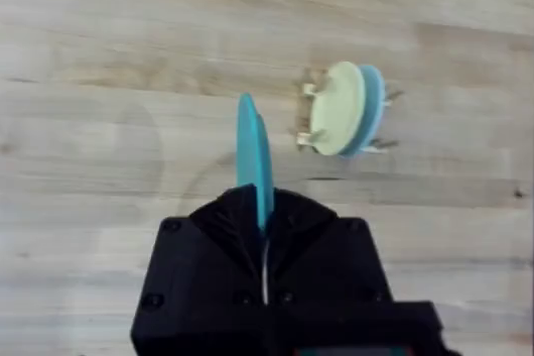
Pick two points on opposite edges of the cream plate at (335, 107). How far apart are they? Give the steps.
Real span ≈ 10.9 cm
Opposite edges: (333, 153), (342, 63)
Span in pixels = √((342 − 333)² + (153 − 63)²) = 90 px
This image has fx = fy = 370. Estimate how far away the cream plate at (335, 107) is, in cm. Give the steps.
Depth = focal length × real span / span in pixels = 370 × 10.9 / 90 = 44.8 cm
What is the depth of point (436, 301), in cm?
53.8
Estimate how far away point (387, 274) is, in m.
0.524
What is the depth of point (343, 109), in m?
0.436
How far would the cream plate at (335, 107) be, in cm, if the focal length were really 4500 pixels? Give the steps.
Depth = focal length × real span / span in pixels = 4500 × 10.9 / 90 = 545.0 cm
